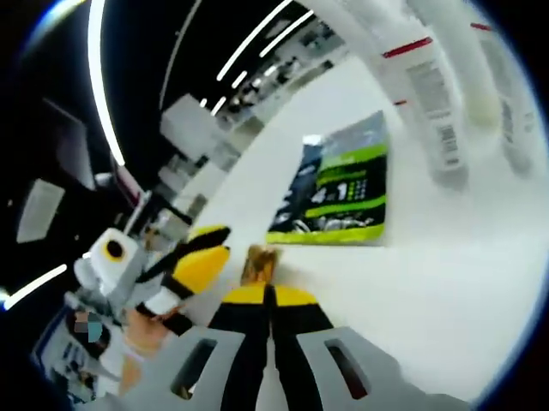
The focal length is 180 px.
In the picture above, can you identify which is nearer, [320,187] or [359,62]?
[320,187]

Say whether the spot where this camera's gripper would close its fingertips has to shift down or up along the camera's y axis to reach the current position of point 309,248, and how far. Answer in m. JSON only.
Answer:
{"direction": "up", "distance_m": 0.022}

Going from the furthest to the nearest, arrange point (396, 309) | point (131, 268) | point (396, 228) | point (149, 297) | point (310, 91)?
point (310, 91)
point (131, 268)
point (149, 297)
point (396, 228)
point (396, 309)

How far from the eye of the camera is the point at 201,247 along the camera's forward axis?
161 millimetres

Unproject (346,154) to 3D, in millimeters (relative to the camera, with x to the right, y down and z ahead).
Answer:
(74, -51, 168)

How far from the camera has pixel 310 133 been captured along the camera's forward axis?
0.948 feet

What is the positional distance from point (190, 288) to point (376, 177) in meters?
0.169

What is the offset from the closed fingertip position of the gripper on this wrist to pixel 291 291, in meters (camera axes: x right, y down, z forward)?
(-0.001, -0.006, -0.033)

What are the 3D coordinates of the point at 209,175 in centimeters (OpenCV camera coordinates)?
(-70.6, -33.3, 195.3)

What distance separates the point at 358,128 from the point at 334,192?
98 mm

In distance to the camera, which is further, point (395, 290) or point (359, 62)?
point (359, 62)

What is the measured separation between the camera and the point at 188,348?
0.046 m

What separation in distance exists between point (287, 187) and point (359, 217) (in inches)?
4.78

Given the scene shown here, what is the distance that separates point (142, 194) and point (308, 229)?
25.99 inches

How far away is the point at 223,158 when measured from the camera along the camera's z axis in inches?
139.35

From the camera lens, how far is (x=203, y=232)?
16.3 cm

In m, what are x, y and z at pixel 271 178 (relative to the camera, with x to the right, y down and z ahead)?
(-0.001, -0.042, 0.283)

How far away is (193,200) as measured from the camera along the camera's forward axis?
70.57 inches

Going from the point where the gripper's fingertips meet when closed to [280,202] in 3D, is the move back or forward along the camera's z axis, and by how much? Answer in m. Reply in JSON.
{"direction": "forward", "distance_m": 0.087}

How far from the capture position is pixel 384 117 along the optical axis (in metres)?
0.159

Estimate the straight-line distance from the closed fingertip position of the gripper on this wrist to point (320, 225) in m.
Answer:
0.048

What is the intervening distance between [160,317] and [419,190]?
0.294 metres

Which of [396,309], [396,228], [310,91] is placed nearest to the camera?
[396,309]

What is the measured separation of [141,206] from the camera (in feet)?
1.772

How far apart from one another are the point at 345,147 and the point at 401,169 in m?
0.076

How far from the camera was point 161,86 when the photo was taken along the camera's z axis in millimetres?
2664

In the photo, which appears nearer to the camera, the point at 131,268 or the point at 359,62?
the point at 131,268
